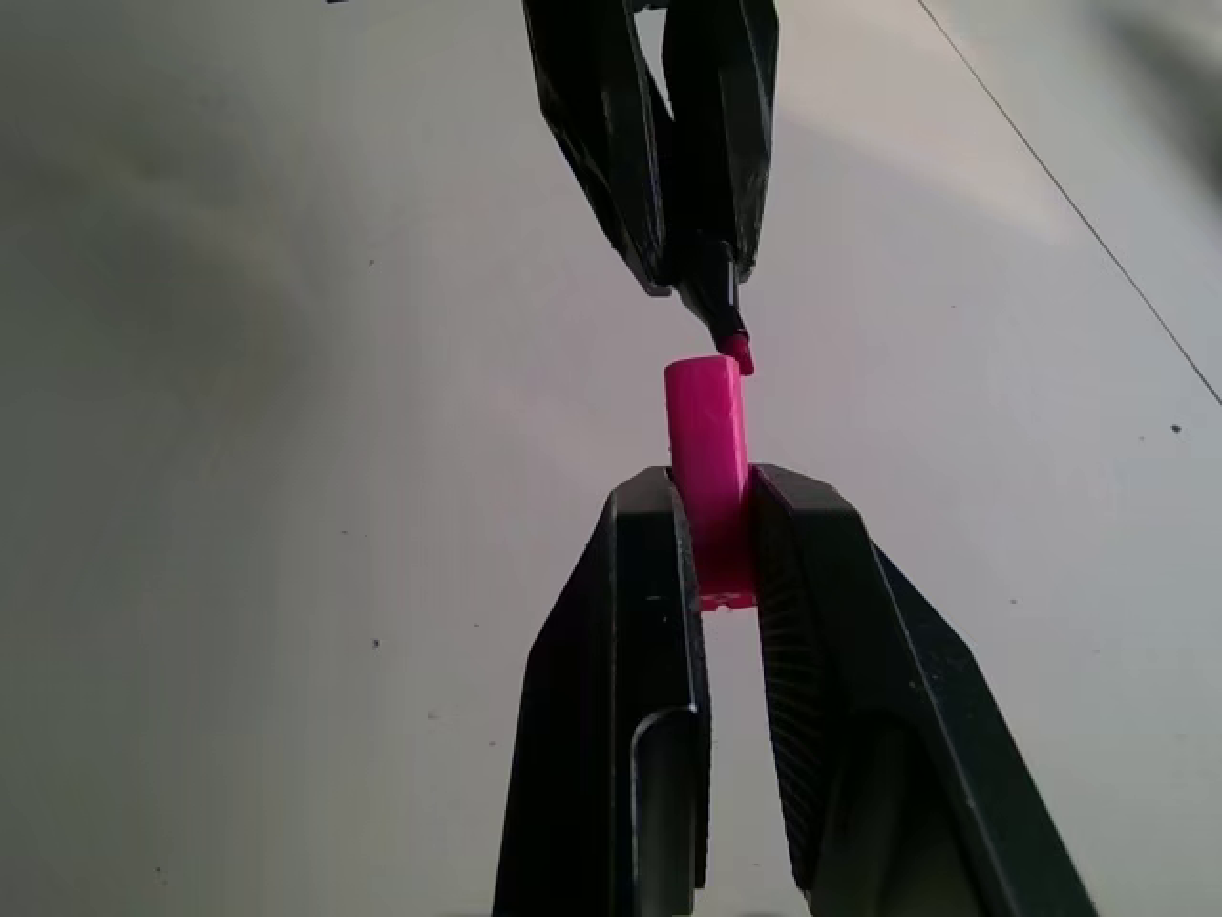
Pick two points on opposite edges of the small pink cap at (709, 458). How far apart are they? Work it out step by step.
Actual span ≈ 3.3 cm
Edge pixels: (701, 357), (722, 605)
Apparent span = √((722 − 701)² + (605 − 357)²) = 249 px
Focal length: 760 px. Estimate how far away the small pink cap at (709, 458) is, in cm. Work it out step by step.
Depth = focal length × actual span ÷ apparent span = 760 × 3.3 ÷ 249 = 10.1 cm
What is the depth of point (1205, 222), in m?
0.31
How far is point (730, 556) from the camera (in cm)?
9.5
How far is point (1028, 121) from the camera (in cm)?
33.1
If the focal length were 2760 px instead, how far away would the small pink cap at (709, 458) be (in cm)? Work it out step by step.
Depth = focal length × actual span ÷ apparent span = 2760 × 3.3 ÷ 249 = 36.6 cm
